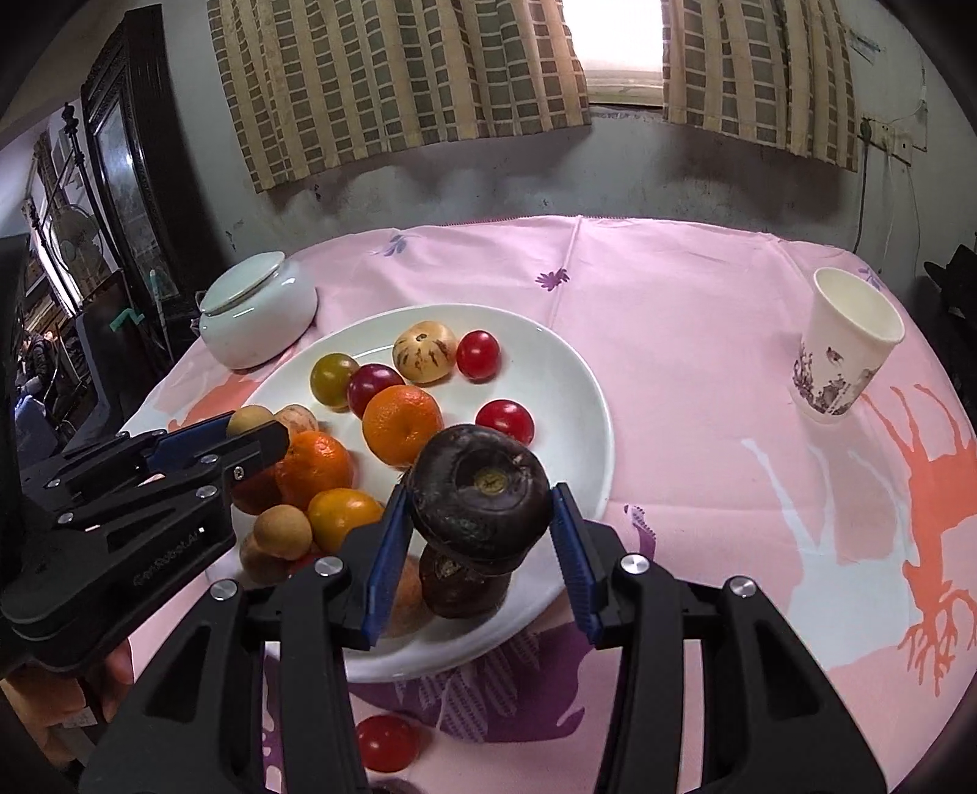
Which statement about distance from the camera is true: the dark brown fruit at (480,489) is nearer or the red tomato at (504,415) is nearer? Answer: the dark brown fruit is nearer
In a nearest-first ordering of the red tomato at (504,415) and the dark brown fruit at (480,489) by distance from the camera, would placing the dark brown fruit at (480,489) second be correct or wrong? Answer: wrong
